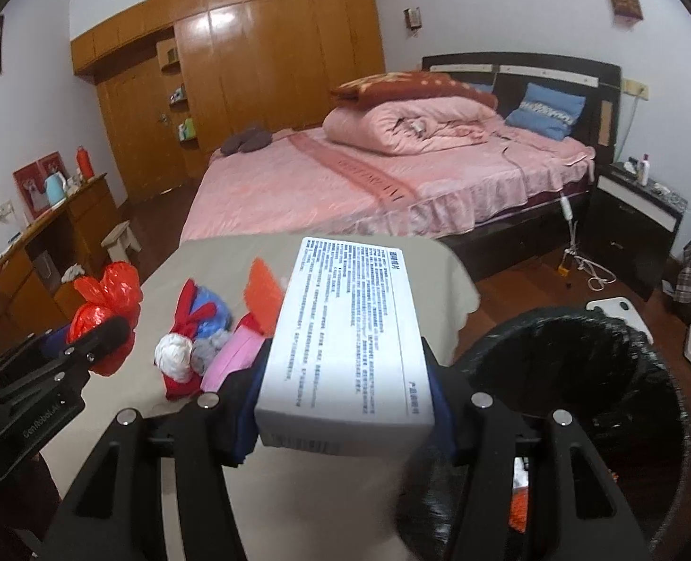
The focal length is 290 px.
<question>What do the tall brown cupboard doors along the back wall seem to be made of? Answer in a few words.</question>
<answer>varnished wood</answer>
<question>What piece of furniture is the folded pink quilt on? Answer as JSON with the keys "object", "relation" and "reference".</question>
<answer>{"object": "folded pink quilt", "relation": "on", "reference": "bed"}</answer>
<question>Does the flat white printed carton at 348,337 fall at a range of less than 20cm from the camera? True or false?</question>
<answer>True</answer>
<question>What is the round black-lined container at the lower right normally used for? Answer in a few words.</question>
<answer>holding rubbish</answer>
